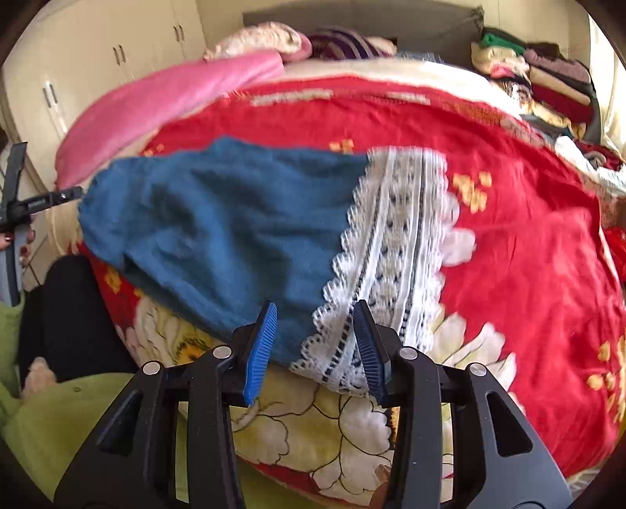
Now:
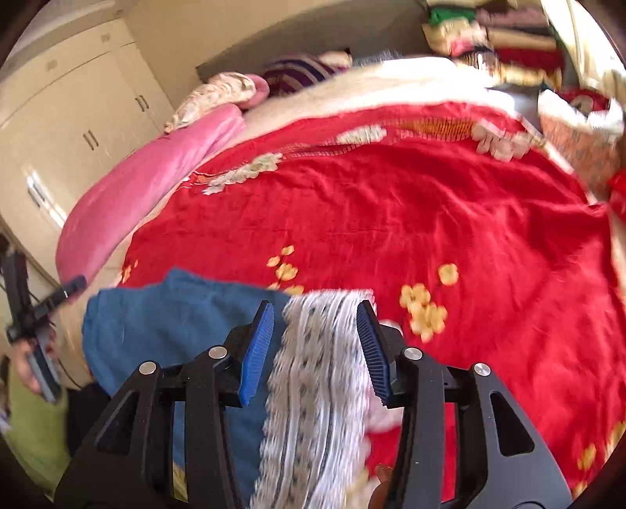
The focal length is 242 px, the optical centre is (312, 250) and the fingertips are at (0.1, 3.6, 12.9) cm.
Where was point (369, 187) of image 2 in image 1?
[418, 126]
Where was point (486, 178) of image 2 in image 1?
[510, 145]
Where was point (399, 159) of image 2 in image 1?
[445, 117]
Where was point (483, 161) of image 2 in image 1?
[509, 135]
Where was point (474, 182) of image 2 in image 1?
[502, 143]
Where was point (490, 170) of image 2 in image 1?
[514, 141]
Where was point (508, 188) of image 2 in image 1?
[526, 156]
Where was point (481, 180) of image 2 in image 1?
[507, 145]
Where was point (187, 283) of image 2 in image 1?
[238, 148]
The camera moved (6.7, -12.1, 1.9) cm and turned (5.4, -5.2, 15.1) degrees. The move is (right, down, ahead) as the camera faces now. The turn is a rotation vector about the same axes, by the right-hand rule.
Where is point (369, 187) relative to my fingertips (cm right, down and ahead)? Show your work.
Match in image 1: (418, 126)
Lens distortion: too large to triangulate
Estimated depth ~ 29.7 cm
Right of the camera ~ 7.3 cm
Down from the camera ~ -8.0 cm
Offset = (right, down, depth) - fingertips = (7.3, -8.0, 29.7) - (0.1, 3.6, 12.9) = (7.2, -11.6, 16.8) cm
If I closed now, would that point be between the fingertips? no
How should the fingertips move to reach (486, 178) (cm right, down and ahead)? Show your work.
Match in image 1: (510, 145)
Lens distortion: too large to triangulate
Estimated depth ~ 20.1 cm
Right of the camera ~ 18.6 cm
Down from the camera ~ -7.6 cm
Offset = (right, down, depth) - fingertips = (18.6, -7.6, 20.1) - (0.1, 3.6, 12.9) = (18.5, -11.2, 7.2) cm
If I closed now, would that point be between the fingertips? no
